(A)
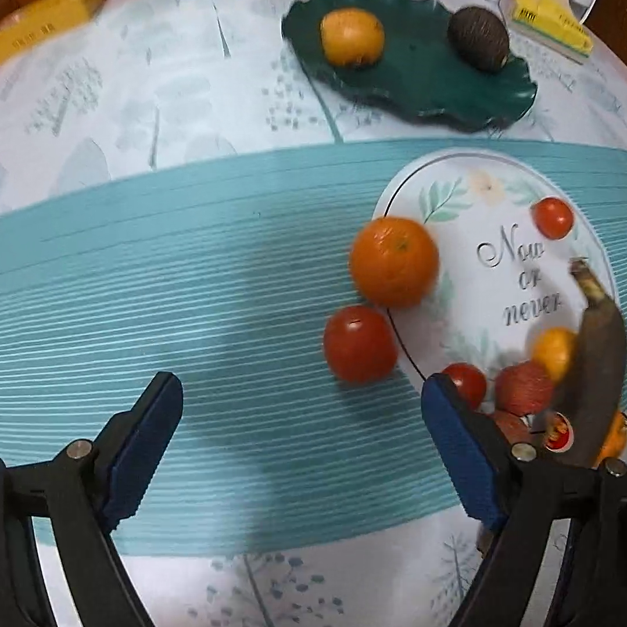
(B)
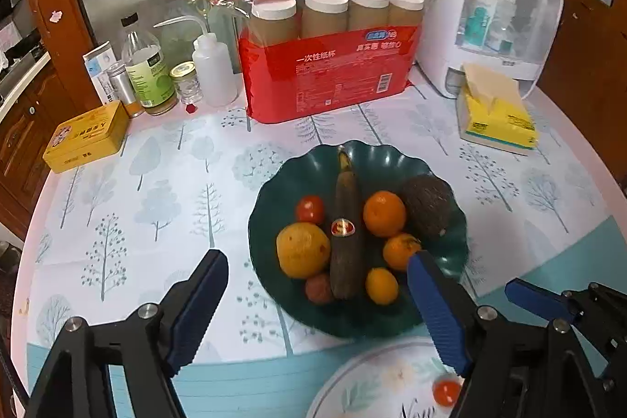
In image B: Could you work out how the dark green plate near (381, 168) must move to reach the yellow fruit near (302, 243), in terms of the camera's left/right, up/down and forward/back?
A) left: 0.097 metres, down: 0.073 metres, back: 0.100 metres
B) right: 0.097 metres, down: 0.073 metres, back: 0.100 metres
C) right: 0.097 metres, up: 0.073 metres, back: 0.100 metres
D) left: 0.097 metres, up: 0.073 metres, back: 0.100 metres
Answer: A
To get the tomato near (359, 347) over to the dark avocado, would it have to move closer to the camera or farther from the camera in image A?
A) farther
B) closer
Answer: A
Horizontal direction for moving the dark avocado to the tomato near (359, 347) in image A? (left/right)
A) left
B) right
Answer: A
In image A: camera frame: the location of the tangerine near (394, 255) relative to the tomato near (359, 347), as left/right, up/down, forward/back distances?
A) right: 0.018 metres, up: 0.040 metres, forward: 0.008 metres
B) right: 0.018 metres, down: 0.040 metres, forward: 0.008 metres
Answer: A
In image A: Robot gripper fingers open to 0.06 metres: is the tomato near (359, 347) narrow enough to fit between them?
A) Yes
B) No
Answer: A
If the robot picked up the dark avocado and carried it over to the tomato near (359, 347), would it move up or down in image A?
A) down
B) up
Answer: A
